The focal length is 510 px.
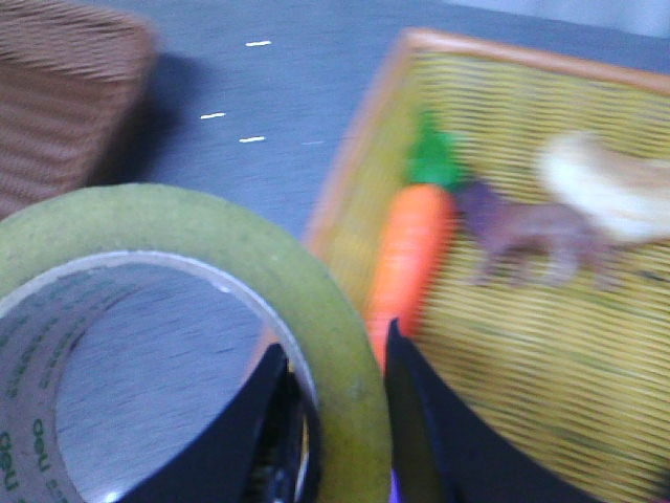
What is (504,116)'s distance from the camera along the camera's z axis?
15.16 inches

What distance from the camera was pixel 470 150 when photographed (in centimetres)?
40.0

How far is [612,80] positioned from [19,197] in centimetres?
45.2

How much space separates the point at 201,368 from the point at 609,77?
33.7 centimetres

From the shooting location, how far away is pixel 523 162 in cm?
39.0

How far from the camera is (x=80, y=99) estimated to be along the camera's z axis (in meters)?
0.47

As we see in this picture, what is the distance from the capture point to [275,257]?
102 mm

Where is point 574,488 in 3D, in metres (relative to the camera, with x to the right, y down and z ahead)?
(0.029, 0.030, 0.063)

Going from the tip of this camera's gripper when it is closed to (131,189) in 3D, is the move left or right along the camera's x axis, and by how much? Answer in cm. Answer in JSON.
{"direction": "left", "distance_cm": 4.2}

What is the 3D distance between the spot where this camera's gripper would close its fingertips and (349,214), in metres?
0.23

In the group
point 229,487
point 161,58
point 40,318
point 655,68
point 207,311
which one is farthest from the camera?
point 161,58

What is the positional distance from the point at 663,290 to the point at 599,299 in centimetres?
4.1

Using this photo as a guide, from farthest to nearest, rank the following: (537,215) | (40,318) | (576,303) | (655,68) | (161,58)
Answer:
(161,58) > (655,68) > (576,303) > (537,215) > (40,318)

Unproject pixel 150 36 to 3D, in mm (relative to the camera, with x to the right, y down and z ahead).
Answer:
(-144, -161, 411)

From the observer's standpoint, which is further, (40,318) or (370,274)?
(370,274)

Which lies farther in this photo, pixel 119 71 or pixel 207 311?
pixel 119 71

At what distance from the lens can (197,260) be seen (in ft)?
0.32

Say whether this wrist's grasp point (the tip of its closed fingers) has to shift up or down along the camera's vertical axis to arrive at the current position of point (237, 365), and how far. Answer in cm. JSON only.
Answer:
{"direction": "down", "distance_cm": 5.4}

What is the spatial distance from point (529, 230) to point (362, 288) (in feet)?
0.37

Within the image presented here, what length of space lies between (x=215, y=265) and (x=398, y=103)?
11.33 inches

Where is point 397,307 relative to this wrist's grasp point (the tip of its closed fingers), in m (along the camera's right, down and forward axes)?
(0.039, 0.012, 0.217)

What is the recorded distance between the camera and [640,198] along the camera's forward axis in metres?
0.32

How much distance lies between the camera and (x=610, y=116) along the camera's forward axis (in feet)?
1.18

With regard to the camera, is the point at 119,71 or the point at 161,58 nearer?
the point at 119,71

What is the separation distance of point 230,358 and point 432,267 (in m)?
0.15

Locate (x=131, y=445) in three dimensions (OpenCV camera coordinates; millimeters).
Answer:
(-130, 134, 338)

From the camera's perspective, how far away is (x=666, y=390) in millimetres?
317
